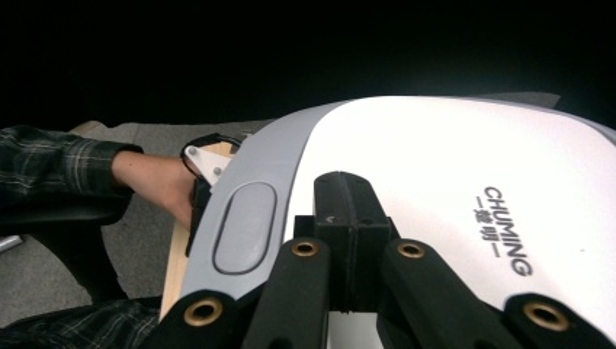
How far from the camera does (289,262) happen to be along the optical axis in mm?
67

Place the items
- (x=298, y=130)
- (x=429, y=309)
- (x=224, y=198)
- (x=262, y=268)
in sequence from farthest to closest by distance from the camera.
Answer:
(x=298, y=130) → (x=224, y=198) → (x=262, y=268) → (x=429, y=309)

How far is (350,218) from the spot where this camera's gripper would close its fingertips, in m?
0.032

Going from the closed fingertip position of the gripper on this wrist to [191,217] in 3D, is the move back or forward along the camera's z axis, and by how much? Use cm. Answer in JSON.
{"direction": "forward", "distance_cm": 24.1}

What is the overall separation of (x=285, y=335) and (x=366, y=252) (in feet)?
0.116

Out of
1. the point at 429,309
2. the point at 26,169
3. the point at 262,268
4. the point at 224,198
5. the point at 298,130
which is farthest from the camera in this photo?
the point at 26,169

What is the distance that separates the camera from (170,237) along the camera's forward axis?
1195 mm

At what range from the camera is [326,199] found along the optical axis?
92mm

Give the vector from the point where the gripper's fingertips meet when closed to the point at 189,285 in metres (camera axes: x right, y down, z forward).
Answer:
(-0.051, 0.033, 0.000)

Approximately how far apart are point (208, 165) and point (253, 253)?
0.191 m

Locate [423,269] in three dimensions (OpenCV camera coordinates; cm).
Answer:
(2.4, 2.0, 6.5)

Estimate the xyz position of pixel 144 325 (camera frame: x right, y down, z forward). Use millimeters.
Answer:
(-200, 185, 384)

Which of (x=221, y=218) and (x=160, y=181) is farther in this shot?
(x=160, y=181)

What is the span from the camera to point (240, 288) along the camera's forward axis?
3.85 inches

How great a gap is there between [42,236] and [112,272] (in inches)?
6.10

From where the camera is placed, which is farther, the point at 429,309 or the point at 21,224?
the point at 21,224

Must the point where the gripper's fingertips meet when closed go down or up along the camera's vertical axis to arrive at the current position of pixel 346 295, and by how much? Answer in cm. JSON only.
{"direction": "down", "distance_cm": 2.5}

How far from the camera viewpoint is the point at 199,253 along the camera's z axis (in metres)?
0.121

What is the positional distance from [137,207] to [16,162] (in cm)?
102.5

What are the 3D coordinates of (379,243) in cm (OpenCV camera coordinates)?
(1.8, 1.7, 7.8)

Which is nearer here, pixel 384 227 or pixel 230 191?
pixel 384 227

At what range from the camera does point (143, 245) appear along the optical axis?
117.5 centimetres

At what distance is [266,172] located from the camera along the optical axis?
5.69 inches

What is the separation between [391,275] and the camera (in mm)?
67

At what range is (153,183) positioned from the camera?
353 millimetres

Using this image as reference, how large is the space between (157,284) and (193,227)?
0.885 m

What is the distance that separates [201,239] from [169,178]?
0.842 feet
